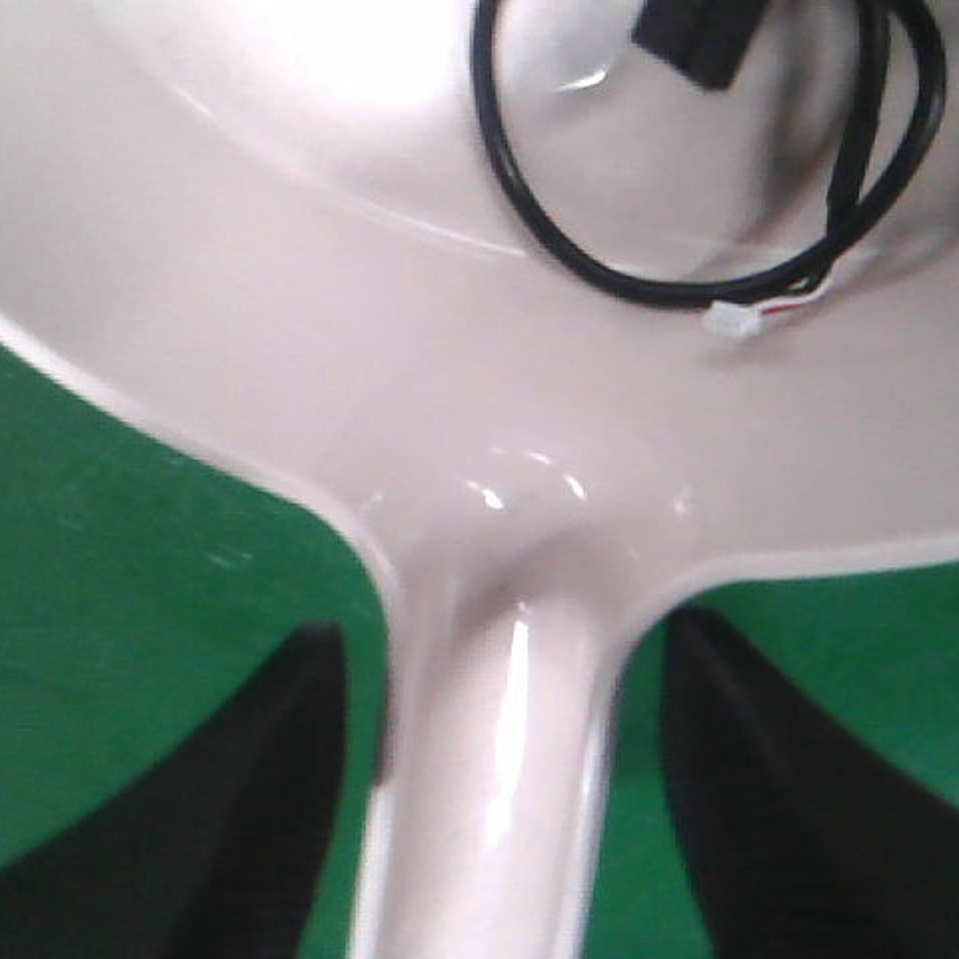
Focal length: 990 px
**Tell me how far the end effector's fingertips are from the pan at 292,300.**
The pan at 292,300 is 2.3 inches away.

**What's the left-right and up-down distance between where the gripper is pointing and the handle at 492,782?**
I'd say 0.0 inches left and 0.4 inches down.

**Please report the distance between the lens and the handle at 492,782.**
It's roughly 4.7 inches from the lens.

